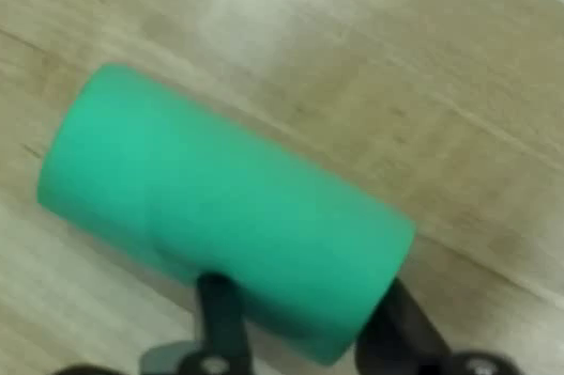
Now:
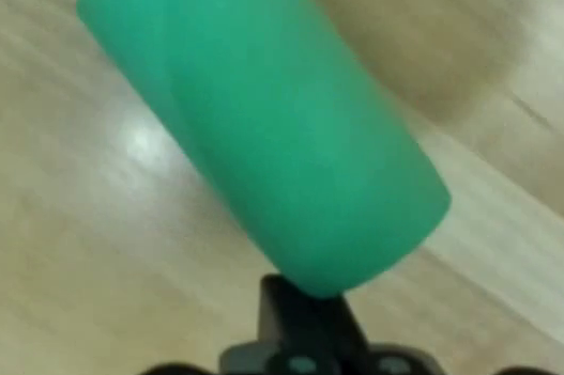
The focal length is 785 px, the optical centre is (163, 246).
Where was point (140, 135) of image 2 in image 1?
out of view
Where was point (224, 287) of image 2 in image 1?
out of view
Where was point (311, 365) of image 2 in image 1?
on the gripper
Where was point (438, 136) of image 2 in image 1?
out of view
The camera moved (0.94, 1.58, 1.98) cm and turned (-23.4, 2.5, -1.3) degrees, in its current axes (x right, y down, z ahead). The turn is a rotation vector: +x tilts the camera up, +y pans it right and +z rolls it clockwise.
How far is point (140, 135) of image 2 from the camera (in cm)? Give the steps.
In image 1: out of view, so can't triangulate
Depth ~ 20.4 cm
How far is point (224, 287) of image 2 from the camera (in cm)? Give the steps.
In image 1: out of view, so can't triangulate
Depth ~ 22.6 cm
